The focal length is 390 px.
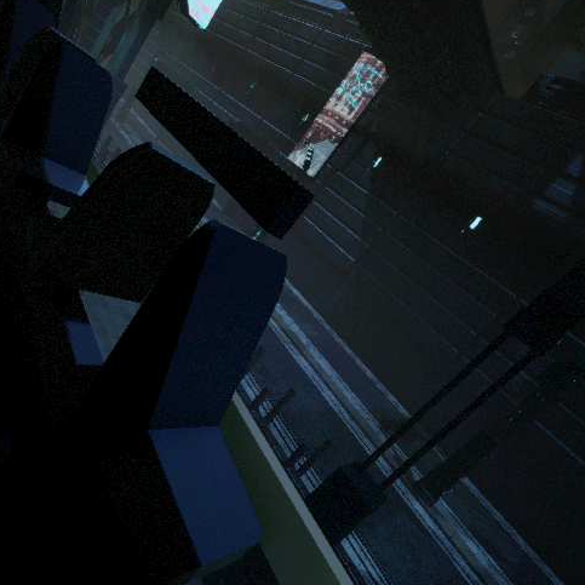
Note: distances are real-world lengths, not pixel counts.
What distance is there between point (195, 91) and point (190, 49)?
5.27 m

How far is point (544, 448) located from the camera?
13413 mm

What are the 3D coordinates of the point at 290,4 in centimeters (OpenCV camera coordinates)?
(-28, -1941, 2631)

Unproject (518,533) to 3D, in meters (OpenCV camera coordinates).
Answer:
(7.31, 7.89, 13.43)

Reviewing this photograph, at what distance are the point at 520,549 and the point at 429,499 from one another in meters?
4.50

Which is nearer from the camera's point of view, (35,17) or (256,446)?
(256,446)

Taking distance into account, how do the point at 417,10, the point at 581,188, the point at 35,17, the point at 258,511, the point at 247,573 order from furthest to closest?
the point at 581,188 → the point at 417,10 → the point at 247,573 → the point at 35,17 → the point at 258,511

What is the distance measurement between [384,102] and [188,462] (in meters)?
21.5

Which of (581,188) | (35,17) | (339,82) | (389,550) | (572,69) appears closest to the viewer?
(35,17)

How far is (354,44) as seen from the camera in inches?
851

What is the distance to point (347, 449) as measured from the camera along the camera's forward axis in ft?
33.1

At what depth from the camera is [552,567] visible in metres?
13.0

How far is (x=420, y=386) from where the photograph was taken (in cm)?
1610

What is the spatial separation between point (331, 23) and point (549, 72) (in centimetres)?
1353

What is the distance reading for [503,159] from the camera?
16.1 m

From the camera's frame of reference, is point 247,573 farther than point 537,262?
No

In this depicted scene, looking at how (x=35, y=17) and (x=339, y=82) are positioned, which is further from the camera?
(x=339, y=82)

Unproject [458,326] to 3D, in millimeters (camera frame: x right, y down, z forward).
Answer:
(6293, 1313, 15626)

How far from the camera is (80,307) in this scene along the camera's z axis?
1.95 metres

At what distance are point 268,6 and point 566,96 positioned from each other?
840 inches

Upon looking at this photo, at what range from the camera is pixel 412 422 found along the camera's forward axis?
4.05m

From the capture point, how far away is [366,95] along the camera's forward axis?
20.6 m

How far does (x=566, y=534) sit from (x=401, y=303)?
9042 millimetres
